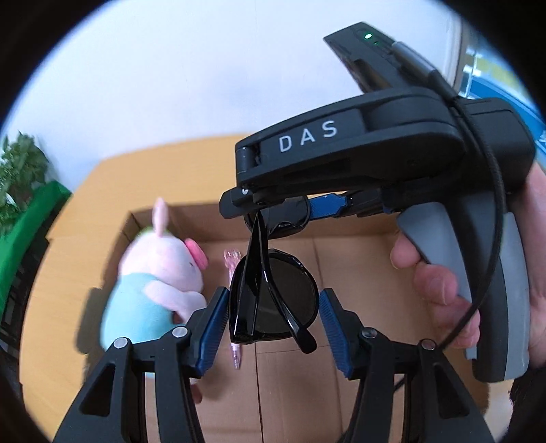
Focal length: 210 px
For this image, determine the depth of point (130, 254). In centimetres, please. 19.0
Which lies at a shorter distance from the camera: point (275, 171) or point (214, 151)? point (275, 171)
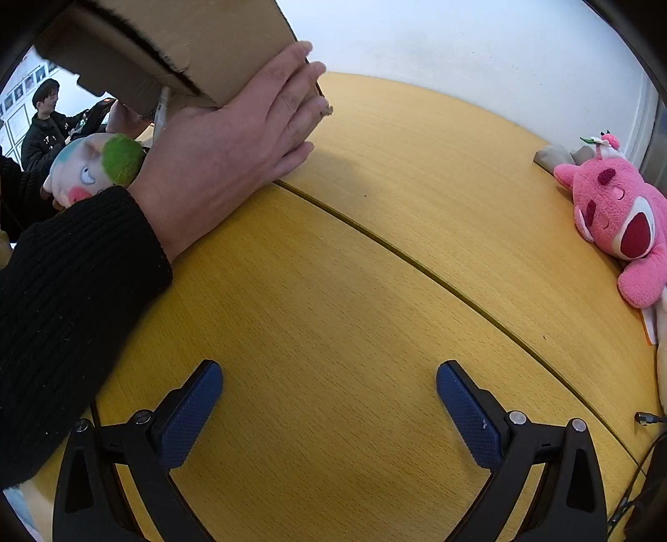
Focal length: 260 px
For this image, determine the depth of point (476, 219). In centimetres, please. 18.4
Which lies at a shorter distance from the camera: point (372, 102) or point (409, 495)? point (409, 495)
